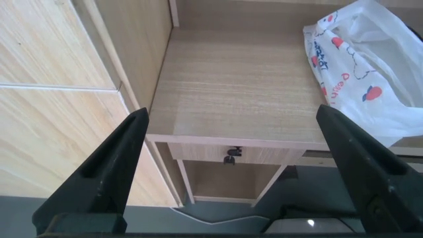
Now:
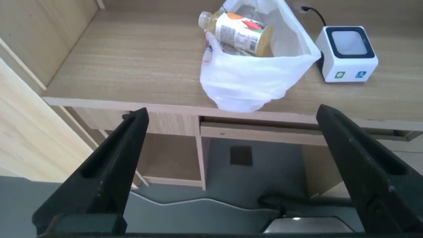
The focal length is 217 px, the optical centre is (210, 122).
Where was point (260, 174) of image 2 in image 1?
[307, 188]
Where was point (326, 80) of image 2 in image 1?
out of view
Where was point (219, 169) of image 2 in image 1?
hidden
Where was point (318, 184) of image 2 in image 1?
hidden
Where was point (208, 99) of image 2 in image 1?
hidden
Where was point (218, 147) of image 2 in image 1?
hidden
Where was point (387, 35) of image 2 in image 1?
out of view
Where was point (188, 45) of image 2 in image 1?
[283, 68]
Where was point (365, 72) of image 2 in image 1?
out of view
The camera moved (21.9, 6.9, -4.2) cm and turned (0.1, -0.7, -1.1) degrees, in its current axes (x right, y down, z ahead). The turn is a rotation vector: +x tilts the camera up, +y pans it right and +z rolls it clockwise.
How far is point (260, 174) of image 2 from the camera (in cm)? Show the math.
Match in image 1: (307, 188)
Lens distortion: small
With the camera's turn undone = (307, 188) rotated by (-0.1, 0.7, 1.1) degrees = (309, 191)
Disparity in x = 309 - 260 = 49 px
Pixels from centre = 309 - 210 = 99 px
Depth = (focal length * move right - pixels from centre * move ahead) / disparity = (217 * 21.9 - 99 * (-4.2)) / 49 = (4752.3 - (-415.8)) / 49 = 5168.1 / 49 = 105.5 cm
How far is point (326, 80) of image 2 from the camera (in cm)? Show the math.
Match in image 1: out of view, so can't triangulate
Estimated depth ~ 44.5 cm
